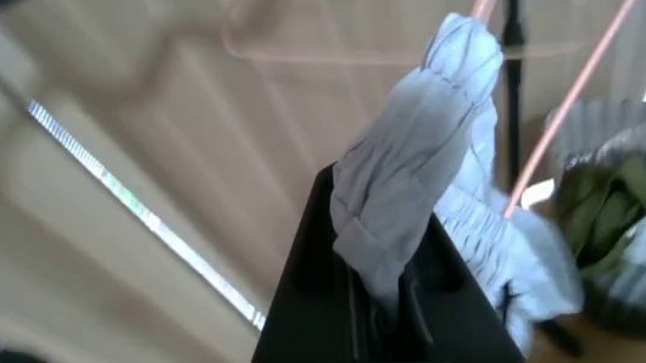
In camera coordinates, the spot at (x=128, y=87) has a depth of 535 millimeters.
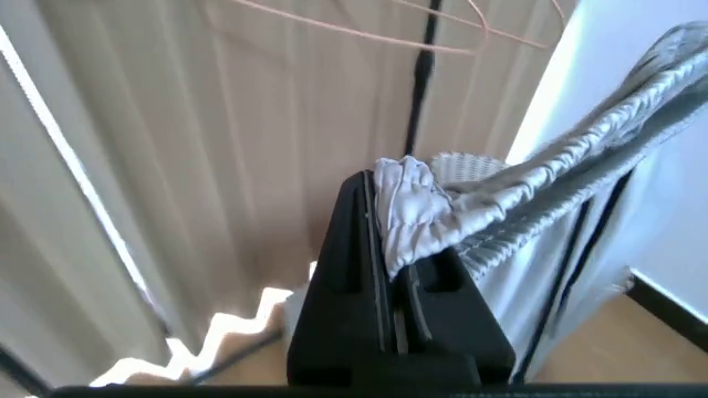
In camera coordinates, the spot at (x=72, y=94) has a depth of 486 millimeters.
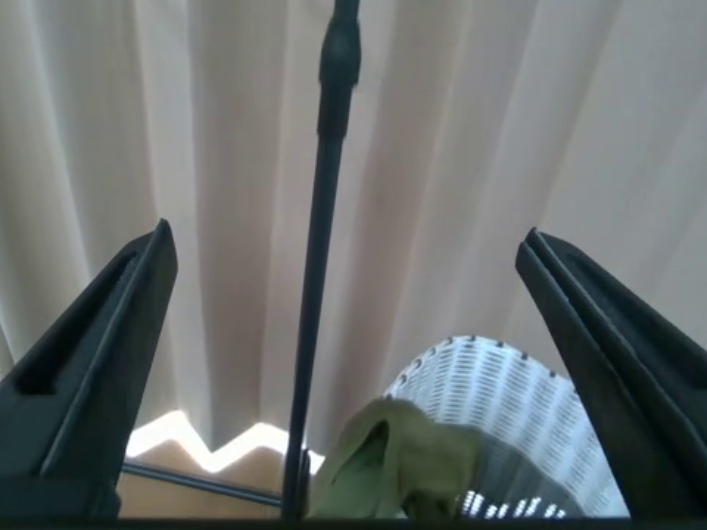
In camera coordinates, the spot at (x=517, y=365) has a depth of 660 millimeters.
